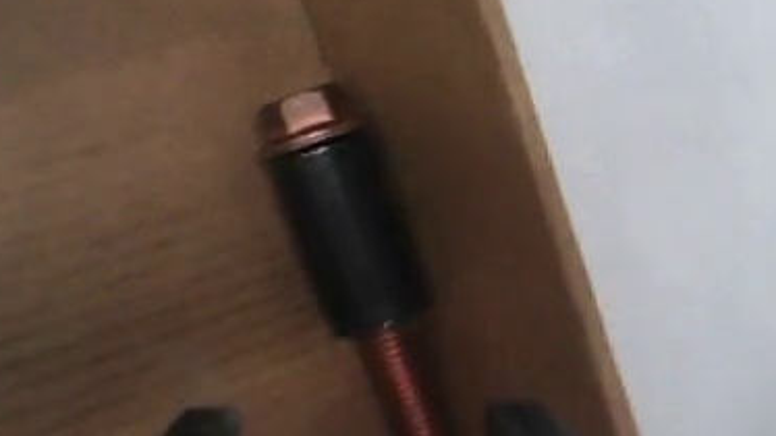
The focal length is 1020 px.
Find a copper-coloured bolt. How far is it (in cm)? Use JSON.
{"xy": [320, 152], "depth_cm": 16.8}
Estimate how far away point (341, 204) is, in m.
0.168
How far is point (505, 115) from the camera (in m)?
0.136
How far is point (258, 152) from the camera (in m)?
0.179
